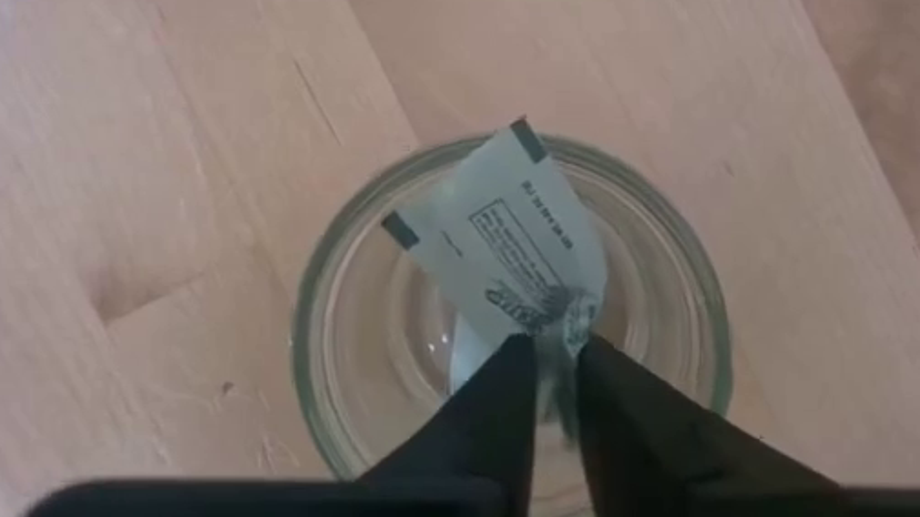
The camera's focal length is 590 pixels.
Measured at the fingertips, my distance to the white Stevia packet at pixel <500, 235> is 1 inch.
